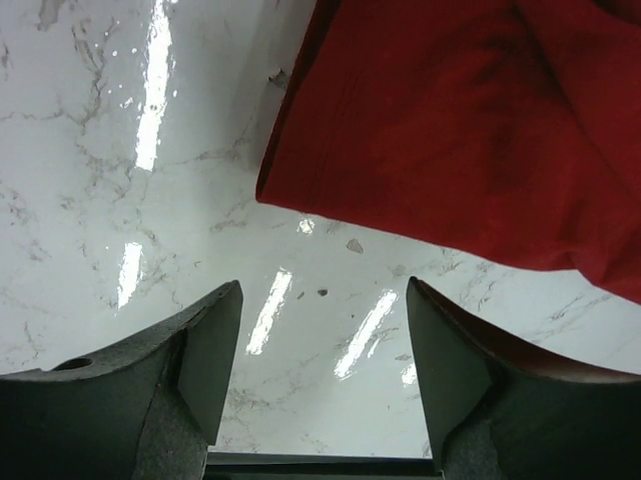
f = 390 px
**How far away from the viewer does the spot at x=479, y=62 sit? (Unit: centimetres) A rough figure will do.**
14

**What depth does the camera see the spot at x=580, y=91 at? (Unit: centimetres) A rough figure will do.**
15

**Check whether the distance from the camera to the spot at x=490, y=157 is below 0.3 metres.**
yes

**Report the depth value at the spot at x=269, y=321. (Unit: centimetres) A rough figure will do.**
22

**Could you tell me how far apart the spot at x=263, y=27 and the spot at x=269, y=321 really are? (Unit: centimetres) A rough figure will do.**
15

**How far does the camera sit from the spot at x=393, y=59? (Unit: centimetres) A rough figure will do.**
14

